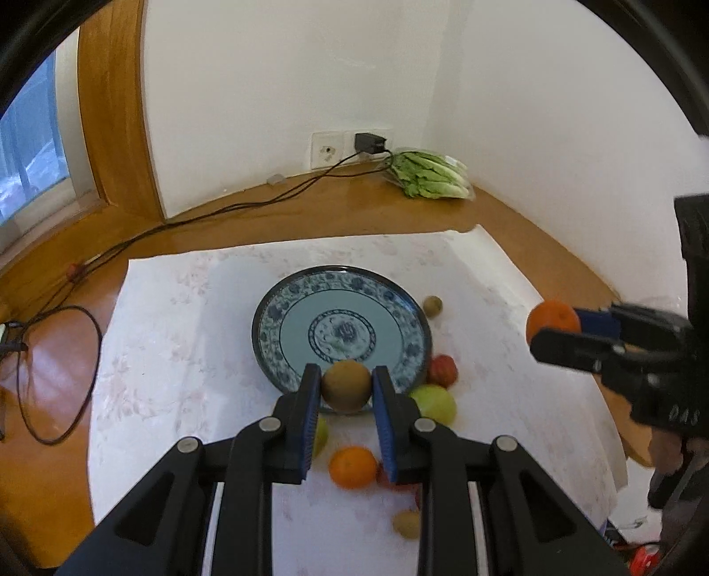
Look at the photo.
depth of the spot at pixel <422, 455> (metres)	0.072
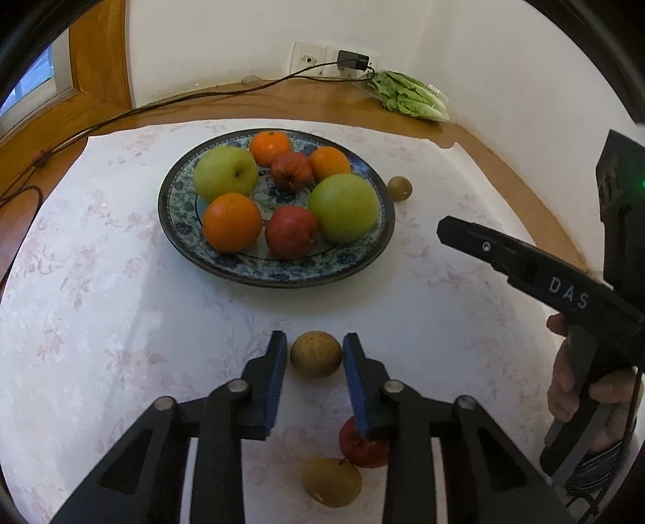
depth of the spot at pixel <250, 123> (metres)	0.262
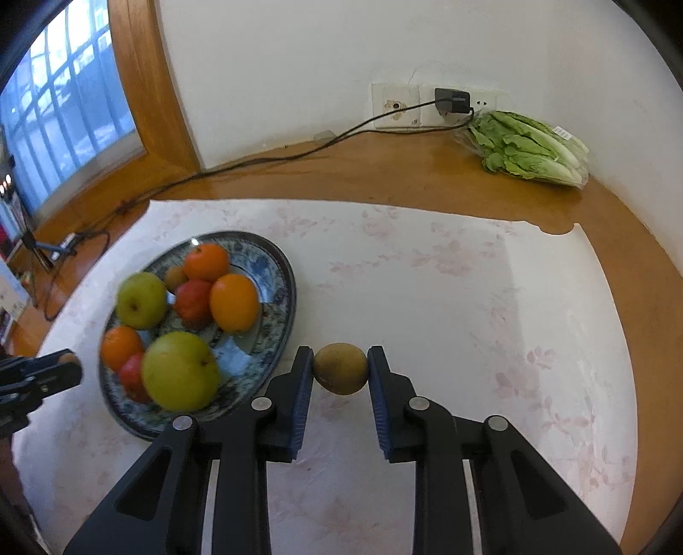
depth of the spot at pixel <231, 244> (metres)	0.207
